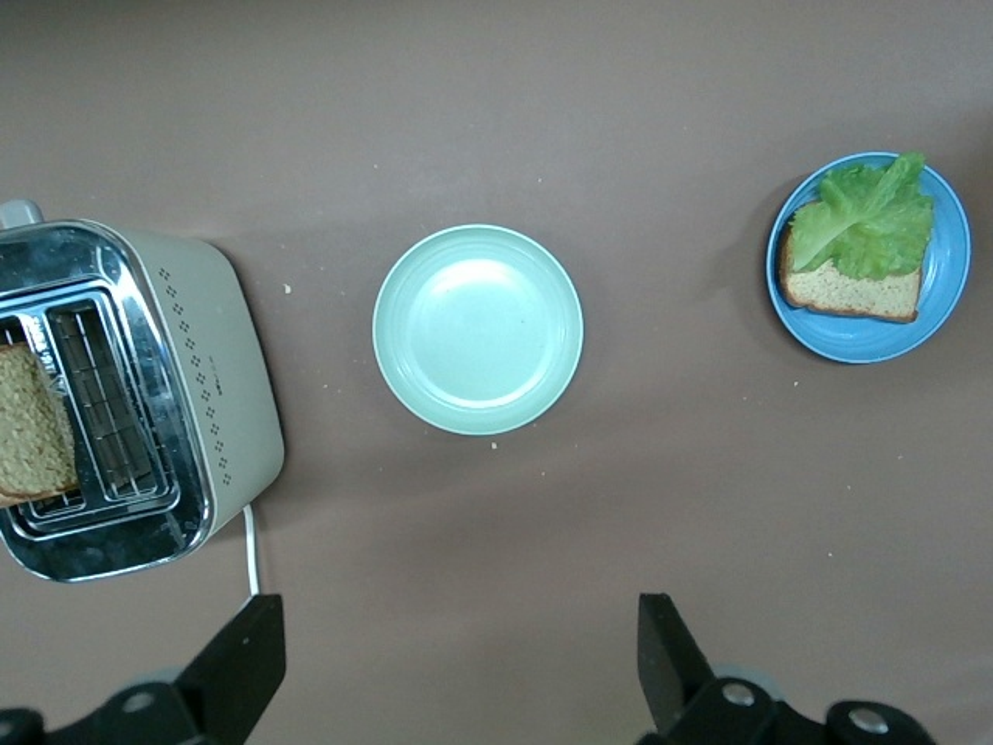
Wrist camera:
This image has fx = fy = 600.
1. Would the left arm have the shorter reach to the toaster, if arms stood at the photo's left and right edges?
yes
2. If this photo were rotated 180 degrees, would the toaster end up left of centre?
no
